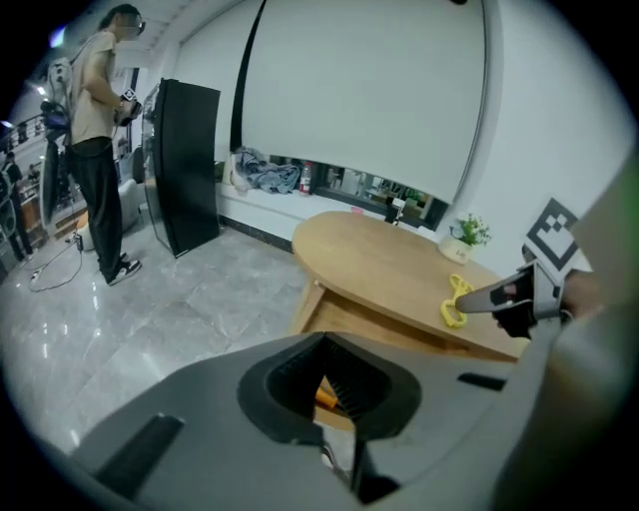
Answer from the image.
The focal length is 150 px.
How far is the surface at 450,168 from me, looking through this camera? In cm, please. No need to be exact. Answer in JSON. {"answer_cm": 58}
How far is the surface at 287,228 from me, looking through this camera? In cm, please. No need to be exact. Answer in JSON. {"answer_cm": 100}
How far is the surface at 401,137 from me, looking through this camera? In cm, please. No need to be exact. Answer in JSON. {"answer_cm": 63}
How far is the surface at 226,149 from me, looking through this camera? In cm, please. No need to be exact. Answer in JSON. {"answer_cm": 108}
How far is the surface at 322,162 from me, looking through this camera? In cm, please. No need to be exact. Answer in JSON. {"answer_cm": 90}
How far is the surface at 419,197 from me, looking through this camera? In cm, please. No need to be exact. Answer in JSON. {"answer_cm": 110}
